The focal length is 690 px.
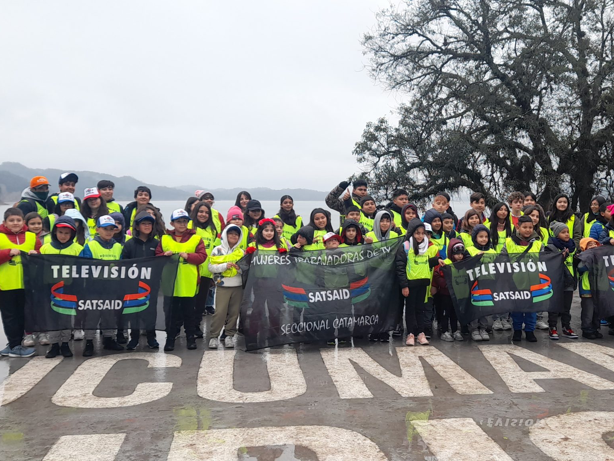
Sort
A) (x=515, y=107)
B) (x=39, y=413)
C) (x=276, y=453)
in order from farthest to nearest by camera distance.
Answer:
1. (x=515, y=107)
2. (x=39, y=413)
3. (x=276, y=453)

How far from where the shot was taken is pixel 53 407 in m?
5.44

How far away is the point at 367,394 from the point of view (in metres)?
5.55

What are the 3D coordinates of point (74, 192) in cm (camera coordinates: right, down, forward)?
(-317, -53, 973)

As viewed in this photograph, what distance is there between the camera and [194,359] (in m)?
7.07

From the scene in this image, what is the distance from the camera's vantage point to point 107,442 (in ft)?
15.0

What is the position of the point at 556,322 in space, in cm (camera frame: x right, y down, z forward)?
(298, 110, 798)

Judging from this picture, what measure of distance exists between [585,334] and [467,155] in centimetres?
1176

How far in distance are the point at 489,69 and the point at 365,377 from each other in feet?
51.7

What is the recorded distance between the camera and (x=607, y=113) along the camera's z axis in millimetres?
18864

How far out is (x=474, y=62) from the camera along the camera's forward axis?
2002cm

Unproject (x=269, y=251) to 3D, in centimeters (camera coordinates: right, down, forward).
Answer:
(-41, 24, 762)

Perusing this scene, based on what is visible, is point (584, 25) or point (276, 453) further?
point (584, 25)

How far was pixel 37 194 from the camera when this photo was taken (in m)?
9.16

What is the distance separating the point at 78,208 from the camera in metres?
9.23

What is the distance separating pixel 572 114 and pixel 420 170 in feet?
15.3

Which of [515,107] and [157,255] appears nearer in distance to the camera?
[157,255]

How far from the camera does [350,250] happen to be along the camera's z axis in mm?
7868

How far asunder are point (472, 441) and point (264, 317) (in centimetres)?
344

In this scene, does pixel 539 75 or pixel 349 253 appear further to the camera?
pixel 539 75

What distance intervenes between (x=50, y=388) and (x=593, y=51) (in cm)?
1785

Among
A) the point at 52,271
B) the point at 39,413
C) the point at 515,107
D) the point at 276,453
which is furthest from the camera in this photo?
the point at 515,107

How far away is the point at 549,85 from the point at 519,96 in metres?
0.88
